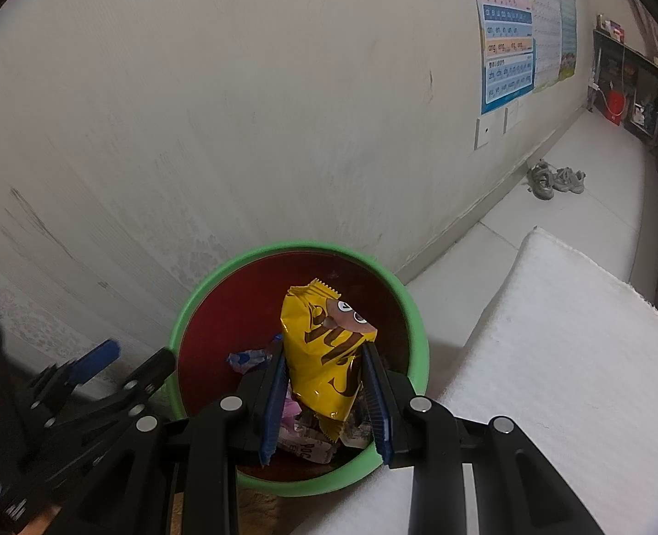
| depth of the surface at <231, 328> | 327 mm |
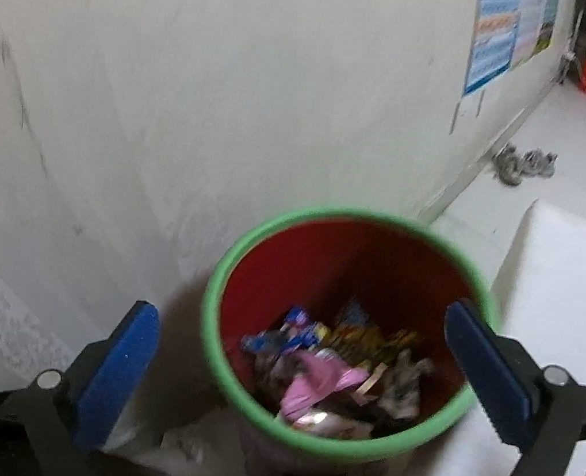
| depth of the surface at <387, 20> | 409 mm |
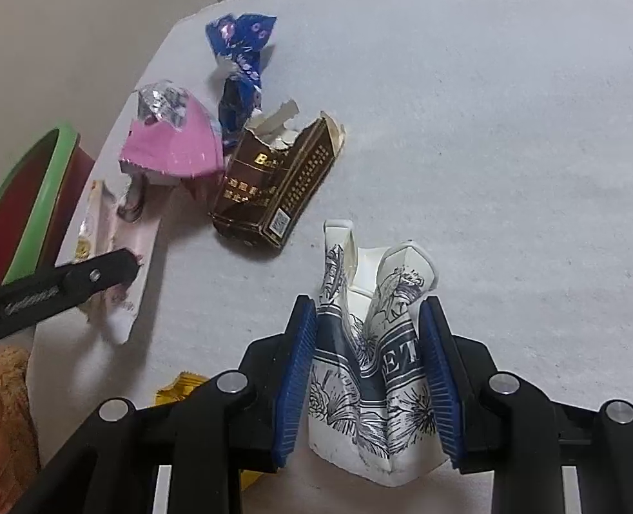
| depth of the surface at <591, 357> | 132 mm |
